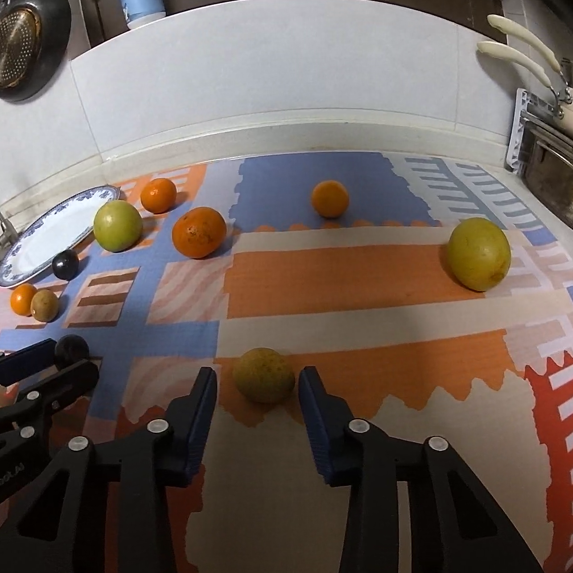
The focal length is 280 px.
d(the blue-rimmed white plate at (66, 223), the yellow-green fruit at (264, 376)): 0.370 meters.
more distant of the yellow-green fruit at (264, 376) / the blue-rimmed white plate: The blue-rimmed white plate.
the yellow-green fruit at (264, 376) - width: 0.025 meters.
